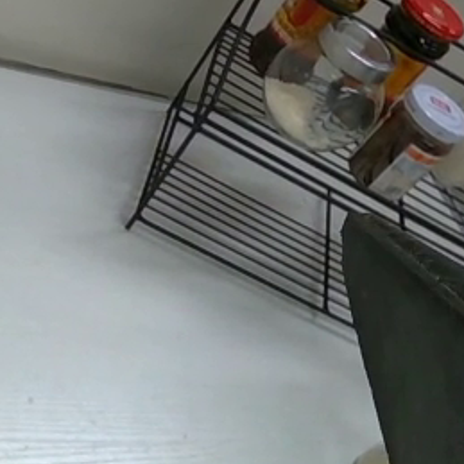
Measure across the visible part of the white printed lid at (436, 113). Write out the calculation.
True size ≈ 5.9 cm
Opposite edges: (411, 88), (461, 139)
Apparent size = √((461 − 411)² + (139 − 88)²) = 71 px
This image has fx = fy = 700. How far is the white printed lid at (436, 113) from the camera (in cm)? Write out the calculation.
Depth = focal length × true size ÷ apparent size = 700 × 5.9 ÷ 71 = 58.2 cm
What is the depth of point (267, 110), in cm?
61.9
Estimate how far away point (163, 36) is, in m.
0.793
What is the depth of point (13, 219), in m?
0.611
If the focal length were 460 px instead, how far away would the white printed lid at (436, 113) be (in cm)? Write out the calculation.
Depth = focal length × true size ÷ apparent size = 460 × 5.9 ÷ 71 = 38.2 cm
